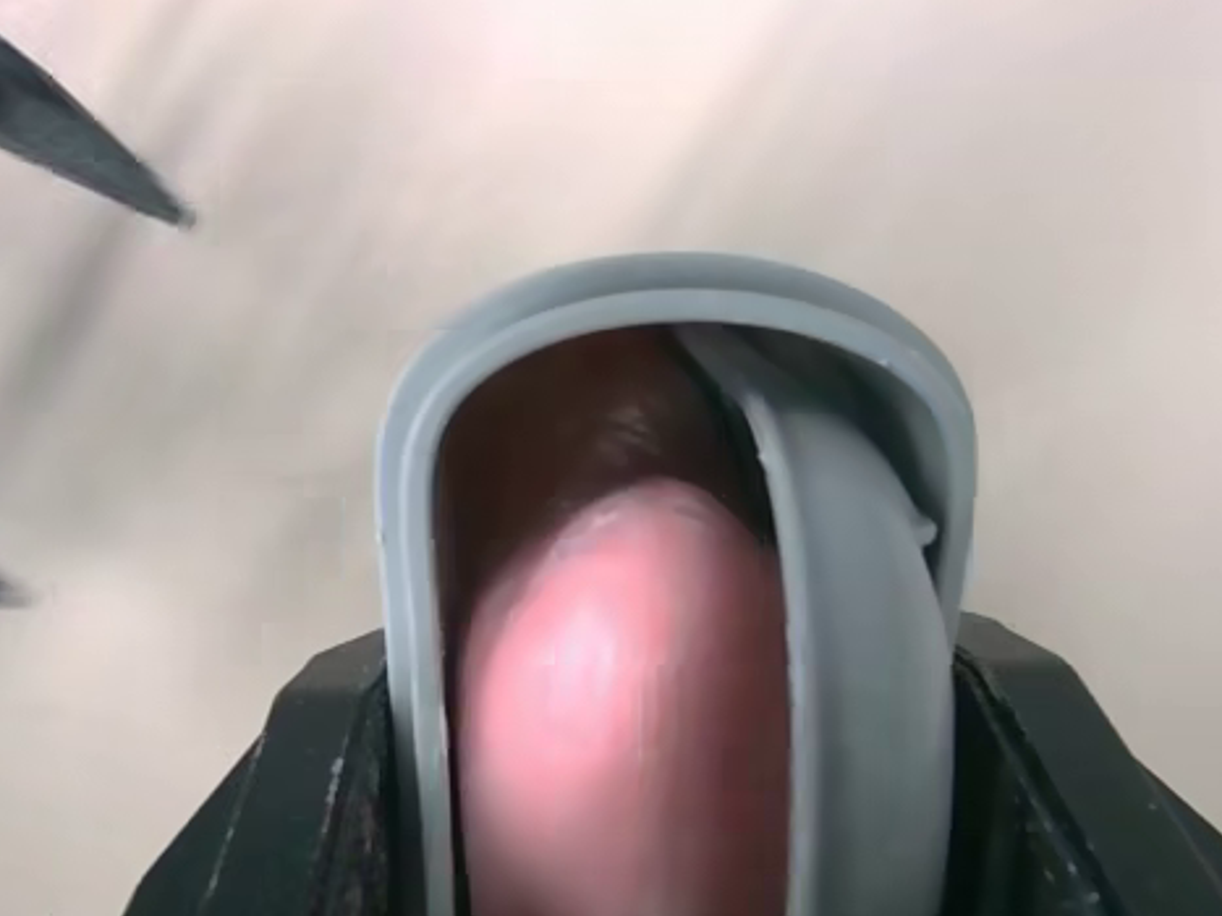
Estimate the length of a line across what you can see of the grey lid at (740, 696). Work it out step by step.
Physical size: about 3.6 cm
Opposite edges: (391, 696), (948, 696)
Size in the image = 948 - 391 = 557 px
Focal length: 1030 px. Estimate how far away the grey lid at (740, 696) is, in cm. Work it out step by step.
Distance from the camera = focal length * physical size / size in the image = 1030 * 3.6 / 557 = 6.7 cm
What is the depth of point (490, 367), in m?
0.064
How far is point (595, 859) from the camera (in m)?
0.063
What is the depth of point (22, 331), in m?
0.303
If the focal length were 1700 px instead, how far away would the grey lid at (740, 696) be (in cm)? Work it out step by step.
Distance from the camera = focal length * physical size / size in the image = 1700 * 3.6 / 557 = 11.0 cm
